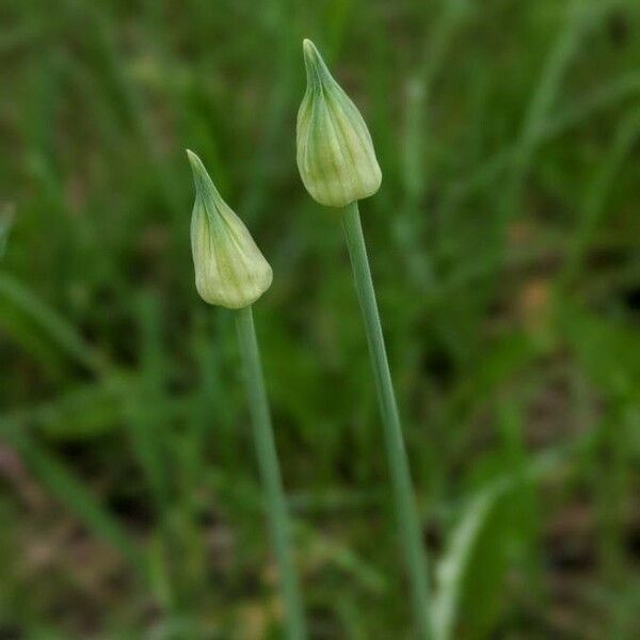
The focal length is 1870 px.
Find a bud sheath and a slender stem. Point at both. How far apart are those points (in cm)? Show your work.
Bud sheath: at (333, 140), depth ~ 26.6 cm
Slender stem: at (390, 424), depth ~ 28.7 cm
Gap in the image plane ~ 4.3 cm
Depth gap = 28.7 - 26.6 = 2.1 cm
Total distance = sqrt(gap in the image plane**2 + depth gap**2) = sqrt(4.3**2 + 2.1**2) = 4.8 cm
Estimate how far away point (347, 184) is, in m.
0.264
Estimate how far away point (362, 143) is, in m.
0.269
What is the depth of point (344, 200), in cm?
26.4
